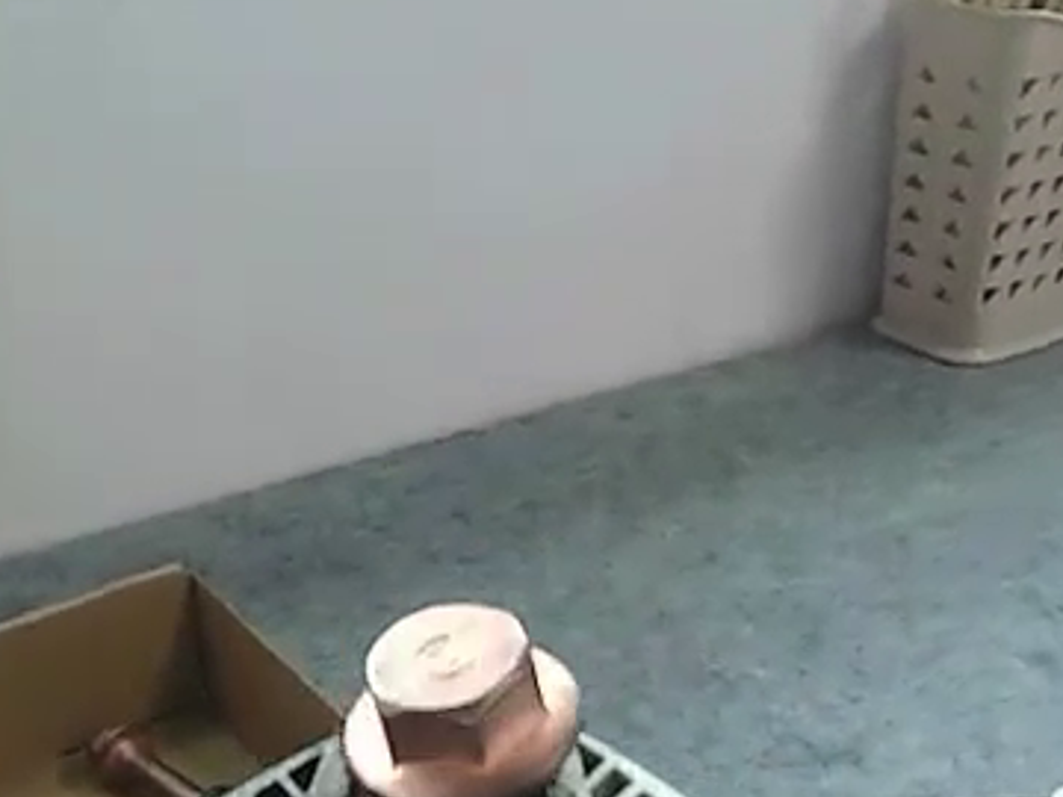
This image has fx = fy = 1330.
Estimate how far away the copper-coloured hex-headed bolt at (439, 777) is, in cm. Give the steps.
True size: about 1.7 cm
Edge pixels: (351, 763), (540, 794)
Size in the image = sqrt((540 - 351)^2 + (794 - 763)^2) = 192 px
Distance from the camera = focal length * true size / size in the image = 1330 * 1.7 / 192 = 11.8 cm
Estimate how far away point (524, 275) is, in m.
0.57
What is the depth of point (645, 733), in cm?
41.3
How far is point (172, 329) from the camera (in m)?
0.51
